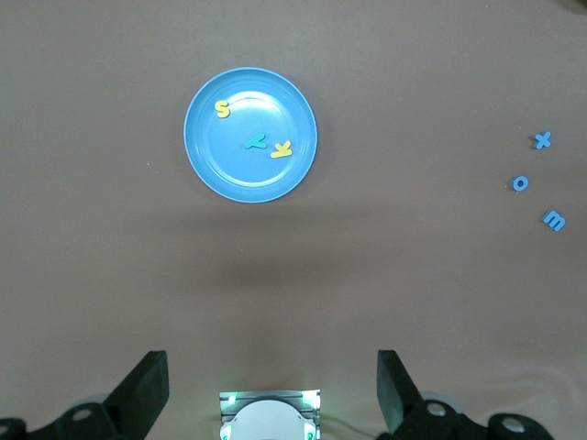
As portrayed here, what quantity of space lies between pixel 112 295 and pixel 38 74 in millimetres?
361

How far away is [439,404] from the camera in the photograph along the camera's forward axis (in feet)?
0.343

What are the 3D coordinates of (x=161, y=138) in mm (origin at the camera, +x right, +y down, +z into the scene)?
(-207, -131, 545)

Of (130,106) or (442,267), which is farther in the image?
(442,267)

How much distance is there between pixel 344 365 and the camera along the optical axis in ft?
2.224

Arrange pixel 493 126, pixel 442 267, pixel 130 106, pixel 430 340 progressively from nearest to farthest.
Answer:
pixel 130 106 < pixel 493 126 < pixel 442 267 < pixel 430 340

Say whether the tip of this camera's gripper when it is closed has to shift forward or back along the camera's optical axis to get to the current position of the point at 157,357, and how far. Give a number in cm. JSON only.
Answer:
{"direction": "back", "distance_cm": 2.4}

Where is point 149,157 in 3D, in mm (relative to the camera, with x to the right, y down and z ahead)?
(-228, -104, 552)

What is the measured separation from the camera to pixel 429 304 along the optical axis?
2.131 ft

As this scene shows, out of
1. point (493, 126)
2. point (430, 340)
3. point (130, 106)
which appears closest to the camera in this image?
point (130, 106)

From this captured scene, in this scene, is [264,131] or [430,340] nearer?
[264,131]

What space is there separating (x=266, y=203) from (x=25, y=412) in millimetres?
617

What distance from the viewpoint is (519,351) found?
0.688 metres

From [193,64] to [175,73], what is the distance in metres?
0.030

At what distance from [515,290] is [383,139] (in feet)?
1.239

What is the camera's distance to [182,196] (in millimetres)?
572

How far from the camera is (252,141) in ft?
1.787

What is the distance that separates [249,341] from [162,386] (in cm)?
53.0

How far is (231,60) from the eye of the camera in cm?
52.0

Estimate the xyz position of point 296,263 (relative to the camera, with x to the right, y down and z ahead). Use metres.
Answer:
(0.001, 0.068, 0.613)

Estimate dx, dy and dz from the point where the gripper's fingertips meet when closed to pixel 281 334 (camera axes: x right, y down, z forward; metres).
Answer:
(-0.018, 0.140, 0.487)

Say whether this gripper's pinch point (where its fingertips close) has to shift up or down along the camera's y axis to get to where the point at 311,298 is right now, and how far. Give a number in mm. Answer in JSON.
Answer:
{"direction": "down", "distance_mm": 70}

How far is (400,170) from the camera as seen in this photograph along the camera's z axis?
577 millimetres

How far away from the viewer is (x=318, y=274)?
2.039ft

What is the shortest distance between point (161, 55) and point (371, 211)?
0.400 meters

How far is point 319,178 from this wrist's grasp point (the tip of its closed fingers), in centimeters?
43.5

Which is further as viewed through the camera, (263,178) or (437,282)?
(437,282)
